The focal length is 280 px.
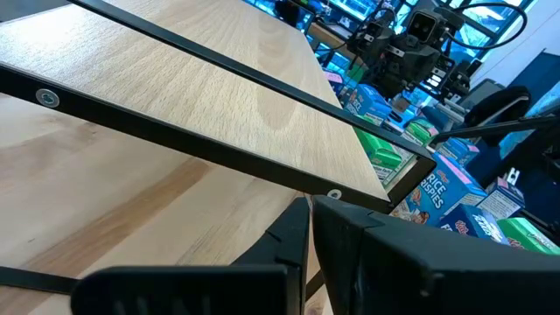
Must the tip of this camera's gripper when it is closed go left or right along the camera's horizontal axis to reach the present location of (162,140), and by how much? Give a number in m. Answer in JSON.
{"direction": "left", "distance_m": 0.063}

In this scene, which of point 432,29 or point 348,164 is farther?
point 432,29

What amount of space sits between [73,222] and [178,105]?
19.1 centimetres

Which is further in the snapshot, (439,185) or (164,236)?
(439,185)

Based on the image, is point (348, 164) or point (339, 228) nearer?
point (339, 228)

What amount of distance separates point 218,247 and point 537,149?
103.0 centimetres

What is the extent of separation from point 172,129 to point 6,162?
0.824ft

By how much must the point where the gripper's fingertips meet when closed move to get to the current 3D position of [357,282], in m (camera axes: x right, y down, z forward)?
(0.004, 0.004, -0.057)

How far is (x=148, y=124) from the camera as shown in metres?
0.120

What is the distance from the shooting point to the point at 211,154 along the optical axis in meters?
0.132

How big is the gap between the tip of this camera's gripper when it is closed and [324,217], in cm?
2.6

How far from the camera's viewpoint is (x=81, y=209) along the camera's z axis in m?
0.258

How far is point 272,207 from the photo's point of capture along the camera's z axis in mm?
372

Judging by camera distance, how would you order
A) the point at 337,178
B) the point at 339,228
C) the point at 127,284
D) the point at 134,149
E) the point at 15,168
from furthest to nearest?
the point at 134,149, the point at 15,168, the point at 337,178, the point at 339,228, the point at 127,284

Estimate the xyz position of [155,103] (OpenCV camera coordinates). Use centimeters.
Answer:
(-5.8, -2.6, 12.9)

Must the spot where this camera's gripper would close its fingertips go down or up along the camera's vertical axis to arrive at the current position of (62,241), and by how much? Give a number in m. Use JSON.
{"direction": "down", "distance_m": 0.049}

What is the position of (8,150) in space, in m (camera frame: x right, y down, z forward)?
(-0.265, -0.009, 0.271)

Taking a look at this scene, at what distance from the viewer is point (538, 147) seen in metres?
0.859

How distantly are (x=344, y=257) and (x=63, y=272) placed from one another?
251 millimetres

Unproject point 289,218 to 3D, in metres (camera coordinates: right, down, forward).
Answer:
(0.002, 0.017, 0.082)

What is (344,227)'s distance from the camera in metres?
0.070

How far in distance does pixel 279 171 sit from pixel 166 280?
0.109 metres

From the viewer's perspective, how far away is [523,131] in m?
0.888

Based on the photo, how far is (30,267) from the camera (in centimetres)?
21.1

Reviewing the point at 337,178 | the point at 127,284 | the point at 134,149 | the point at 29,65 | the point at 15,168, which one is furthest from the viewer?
the point at 134,149

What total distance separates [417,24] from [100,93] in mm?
590

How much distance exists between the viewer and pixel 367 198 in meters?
0.162
